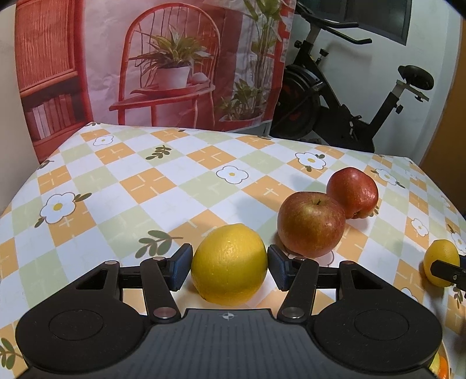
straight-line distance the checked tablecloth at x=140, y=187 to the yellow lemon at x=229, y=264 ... 18 centimetres.
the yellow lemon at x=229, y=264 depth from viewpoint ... 12 centimetres.
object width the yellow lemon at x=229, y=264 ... 5 centimetres.
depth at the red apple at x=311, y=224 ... 17 centimetres.
